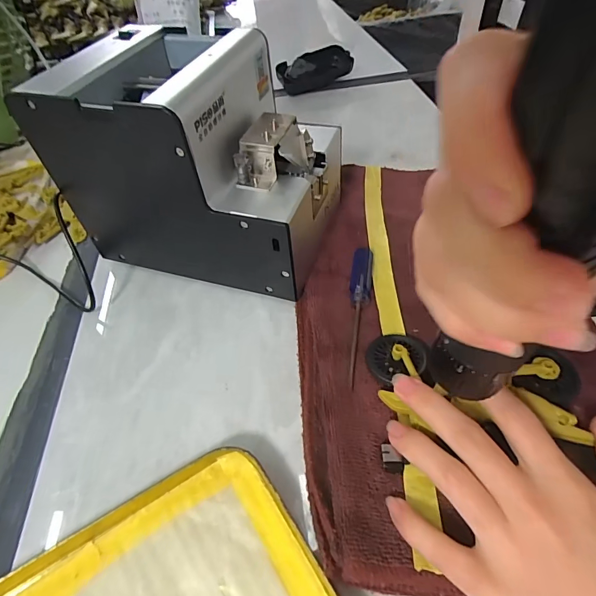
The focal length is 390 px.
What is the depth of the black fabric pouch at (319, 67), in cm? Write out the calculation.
Edges: (280, 82), (353, 57)
Physical size parallel to the image plane ~ 11.2 cm
Size in pixels = sqrt((353 - 280)**2 + (82 - 57)**2) = 77 px
Depth = focal length * physical size / size in pixels = 390 * 11.2 / 77 = 56.7 cm
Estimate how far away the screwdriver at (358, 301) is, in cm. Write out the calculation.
Edges: (360, 247), (352, 389)
Physical size parallel to the image plane ~ 10.0 cm
Size in pixels = sqrt((360 - 352)**2 + (389 - 247)**2) = 142 px
Depth = focal length * physical size / size in pixels = 390 * 10.0 / 142 = 27.5 cm
